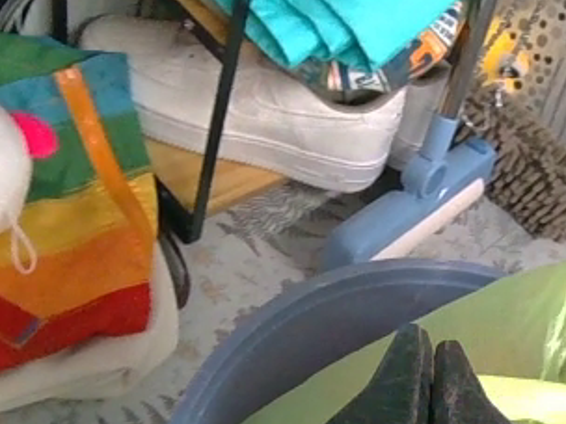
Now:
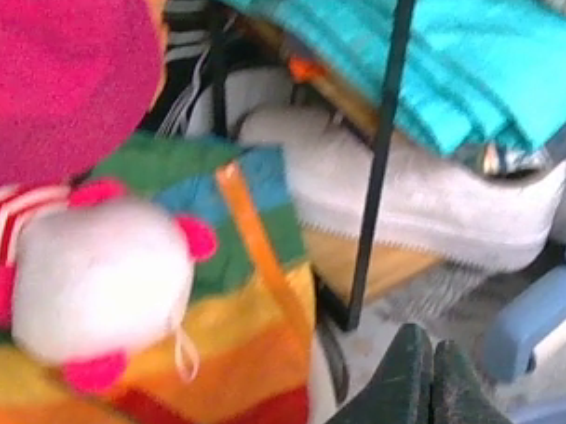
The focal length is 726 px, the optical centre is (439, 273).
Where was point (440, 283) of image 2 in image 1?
[282, 201]
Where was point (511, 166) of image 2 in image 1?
[352, 85]
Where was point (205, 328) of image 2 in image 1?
[43, 226]
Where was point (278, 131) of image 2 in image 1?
[122, 40]
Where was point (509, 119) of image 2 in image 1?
[352, 40]
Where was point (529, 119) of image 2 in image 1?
[371, 42]
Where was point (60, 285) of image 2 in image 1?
out of view
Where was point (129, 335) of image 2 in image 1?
out of view
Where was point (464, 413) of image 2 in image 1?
on the gripper
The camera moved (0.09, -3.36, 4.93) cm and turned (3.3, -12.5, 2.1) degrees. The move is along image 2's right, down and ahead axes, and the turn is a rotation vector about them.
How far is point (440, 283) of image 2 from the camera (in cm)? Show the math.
Match in image 1: (282, 201)
Lens distortion: small
With the camera's turn undone = (282, 201) rotated by (-3.3, 12.5, -2.1) degrees = (441, 247)
Disparity in y = 247 - 283 = -36 px
Pixels from centre = 247 - 273 = -26 px
Depth = (focal length * move down - pixels from centre * move ahead) / disparity = (726 * (-3.36) - (-26) * 4.93) / (-36) = (-2439.36 - (-128.18)) / (-36) = -2311.18 / (-36) = 64.2 cm
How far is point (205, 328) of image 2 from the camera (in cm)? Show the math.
Match in image 1: (43, 226)
Lens distortion: small
With the camera's turn undone = (43, 226) rotated by (-3.3, 12.5, -2.1) degrees = (229, 281)
Disparity in y = 281 - 328 = -47 px
Pixels from centre = 281 - 273 = 8 px
Depth = (focal length * move down - pixels from centre * move ahead) / disparity = (726 * (-3.36) - 8 * 4.93) / (-47) = (-2439.36 - 39.44) / (-47) = -2478.8 / (-47) = 52.7 cm
